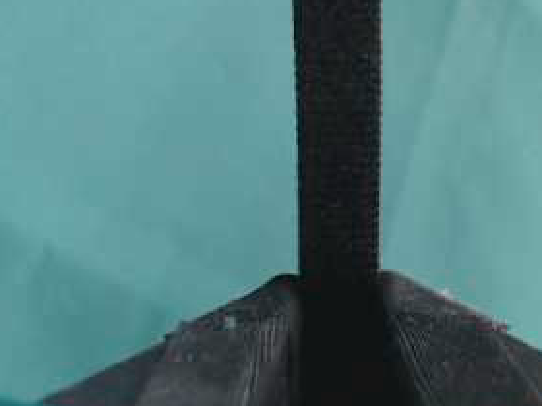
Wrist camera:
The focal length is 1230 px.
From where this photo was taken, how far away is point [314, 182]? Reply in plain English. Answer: Measured from the camera, point [314, 182] is 15.0cm away.
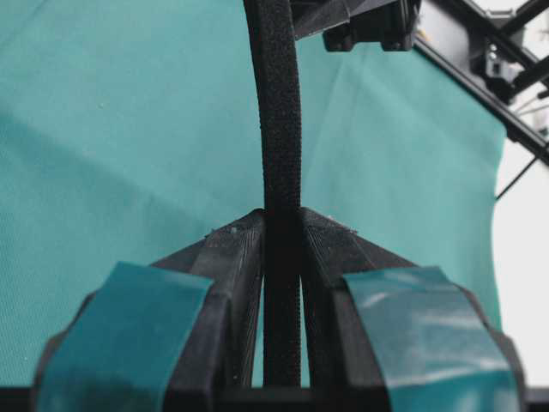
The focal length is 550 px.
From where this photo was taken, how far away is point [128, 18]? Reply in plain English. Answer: Measured from the camera, point [128, 18] is 46.4cm away.
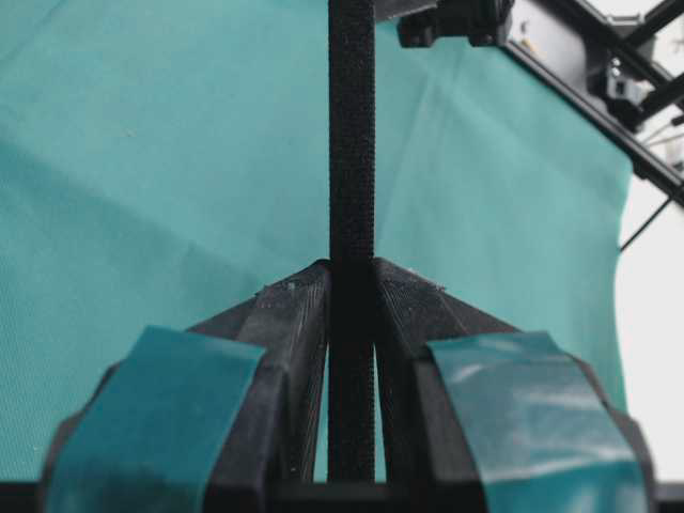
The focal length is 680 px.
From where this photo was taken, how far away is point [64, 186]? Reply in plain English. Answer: Measured from the camera, point [64, 186] is 36.9cm away.
